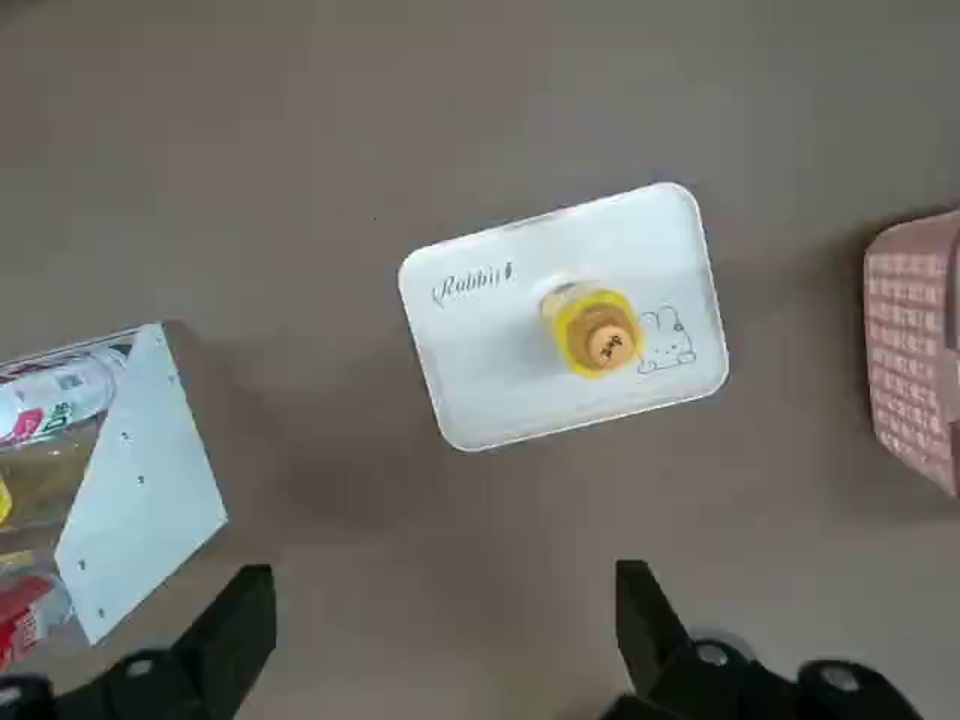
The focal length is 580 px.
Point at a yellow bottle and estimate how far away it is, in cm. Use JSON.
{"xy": [594, 329], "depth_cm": 39.2}
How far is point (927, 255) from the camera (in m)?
0.454
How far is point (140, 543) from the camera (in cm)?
52.5
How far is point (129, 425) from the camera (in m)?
0.545
